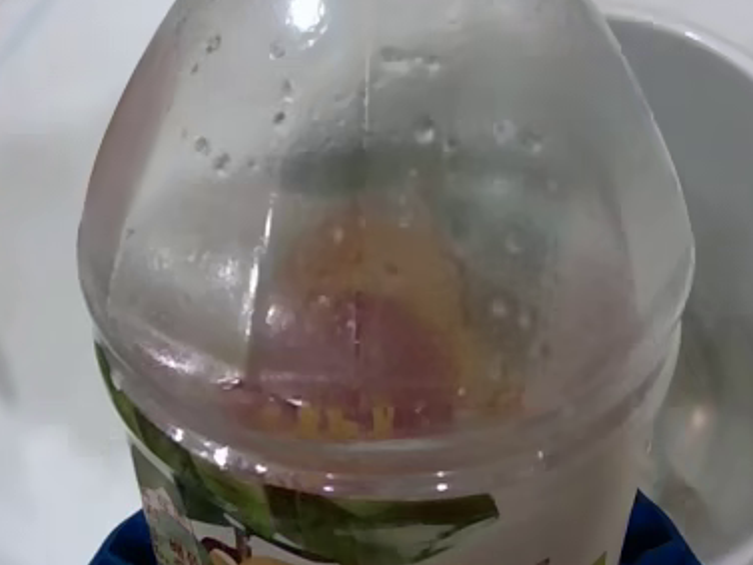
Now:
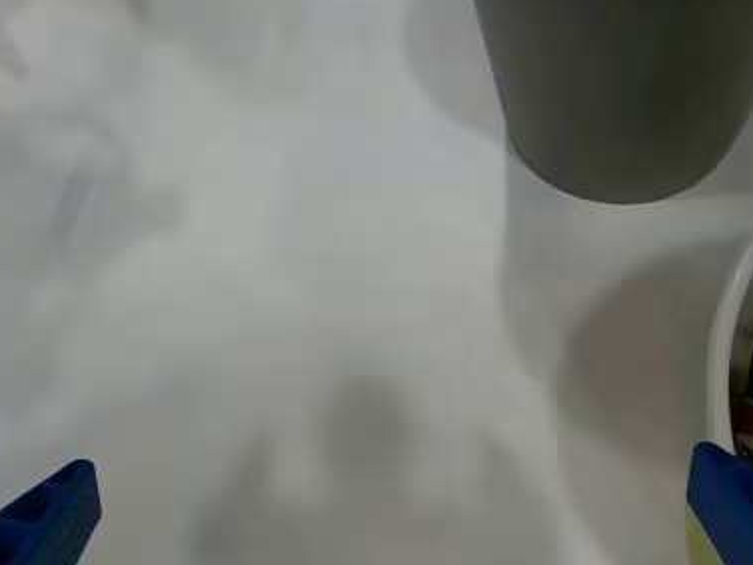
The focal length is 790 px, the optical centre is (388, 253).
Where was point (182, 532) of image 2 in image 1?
out of view
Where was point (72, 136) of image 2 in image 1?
out of view
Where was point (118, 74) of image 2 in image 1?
[4, 485]
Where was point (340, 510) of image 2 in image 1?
out of view
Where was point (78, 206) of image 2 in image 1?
out of view
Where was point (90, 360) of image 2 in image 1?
out of view
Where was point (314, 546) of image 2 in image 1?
out of view
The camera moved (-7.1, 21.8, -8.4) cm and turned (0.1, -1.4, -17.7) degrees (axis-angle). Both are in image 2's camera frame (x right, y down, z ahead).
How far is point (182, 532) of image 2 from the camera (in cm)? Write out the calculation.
In image 1: out of view, so can't triangulate
Estimated depth ≈ 46.2 cm
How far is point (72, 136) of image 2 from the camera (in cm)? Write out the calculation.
In image 1: out of view, so can't triangulate
Estimated depth ≈ 60.7 cm
